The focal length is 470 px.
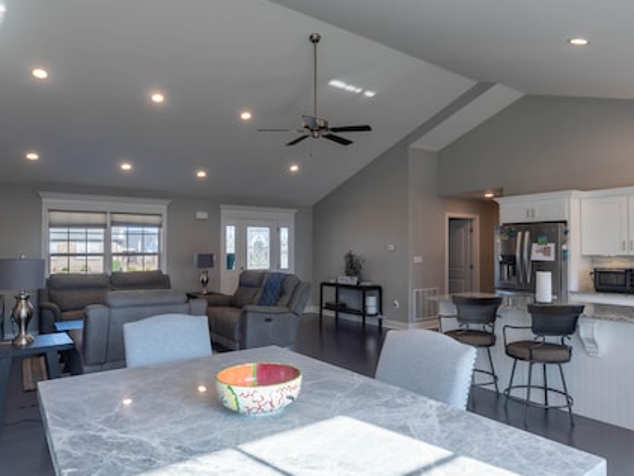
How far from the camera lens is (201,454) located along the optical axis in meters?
1.20

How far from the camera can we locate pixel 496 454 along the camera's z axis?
1.19 meters

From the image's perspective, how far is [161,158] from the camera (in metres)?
7.43

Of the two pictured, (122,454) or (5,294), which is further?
(5,294)

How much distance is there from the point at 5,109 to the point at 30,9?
72.7 inches

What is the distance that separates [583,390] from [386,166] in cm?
523

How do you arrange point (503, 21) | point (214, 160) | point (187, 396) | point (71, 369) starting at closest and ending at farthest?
point (187, 396) → point (503, 21) → point (71, 369) → point (214, 160)

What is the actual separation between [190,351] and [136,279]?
6.00 m

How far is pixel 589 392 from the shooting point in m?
3.62

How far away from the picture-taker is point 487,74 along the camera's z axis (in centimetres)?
504

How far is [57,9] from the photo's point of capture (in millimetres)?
4353

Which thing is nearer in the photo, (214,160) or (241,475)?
(241,475)

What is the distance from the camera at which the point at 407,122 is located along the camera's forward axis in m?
7.33

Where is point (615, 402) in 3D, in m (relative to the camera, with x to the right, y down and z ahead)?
(2.27, 1.25, 3.46)

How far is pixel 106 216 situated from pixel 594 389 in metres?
7.64

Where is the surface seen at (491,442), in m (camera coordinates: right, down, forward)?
(0.48, 0.56, 1.26)

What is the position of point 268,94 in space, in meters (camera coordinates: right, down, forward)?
(-0.62, -1.87, 6.13)

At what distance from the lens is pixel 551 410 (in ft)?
12.5

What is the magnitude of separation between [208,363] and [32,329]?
690 centimetres

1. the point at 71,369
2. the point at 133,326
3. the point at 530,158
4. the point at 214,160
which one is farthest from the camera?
the point at 214,160

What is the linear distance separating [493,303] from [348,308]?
491cm

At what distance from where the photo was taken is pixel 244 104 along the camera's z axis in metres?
6.30

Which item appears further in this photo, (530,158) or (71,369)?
(530,158)
